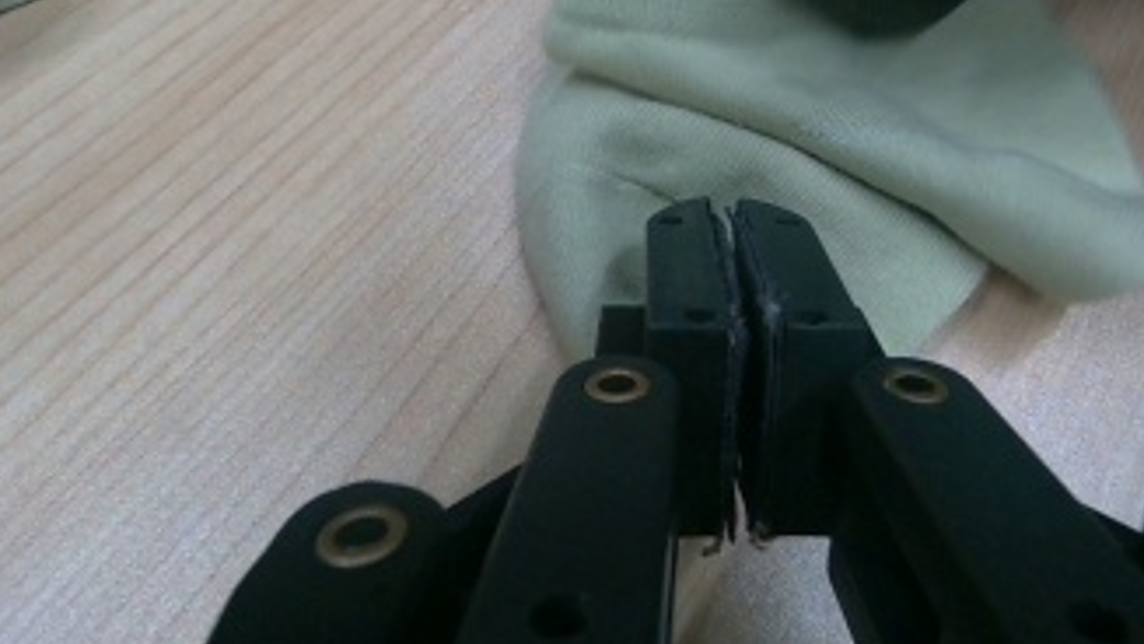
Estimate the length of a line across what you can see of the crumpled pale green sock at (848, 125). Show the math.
Real size ≈ 10.3 cm
Edge pixels: (521, 132), (1119, 120)
Apparent size = √((1119 − 521)² + (132 − 120)²) = 598 px
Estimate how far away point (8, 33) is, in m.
0.131
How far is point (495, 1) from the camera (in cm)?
14.1
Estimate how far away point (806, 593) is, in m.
0.095
